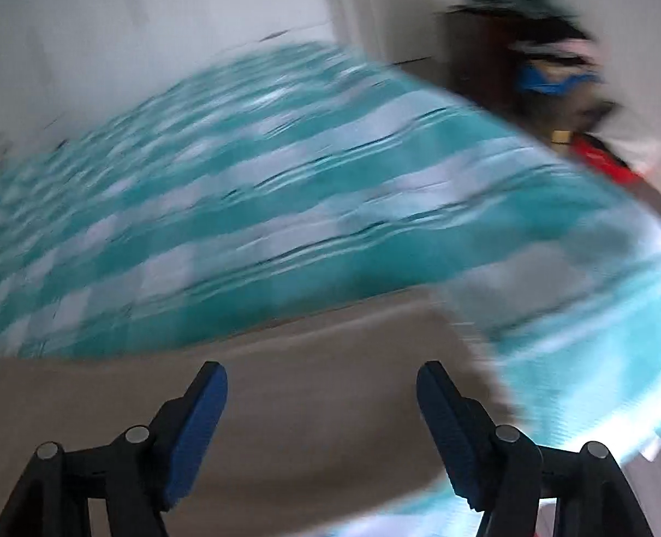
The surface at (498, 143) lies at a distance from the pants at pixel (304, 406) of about 36.0 cm.
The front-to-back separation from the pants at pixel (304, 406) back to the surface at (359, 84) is 40.0 cm.
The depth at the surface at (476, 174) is 33.4 cm.
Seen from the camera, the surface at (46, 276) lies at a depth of 44.4 cm.
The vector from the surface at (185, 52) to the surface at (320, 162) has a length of 200.2 cm.
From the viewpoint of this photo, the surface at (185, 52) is 169.9 cm away.
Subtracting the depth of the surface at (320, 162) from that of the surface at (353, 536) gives -29.7 cm.
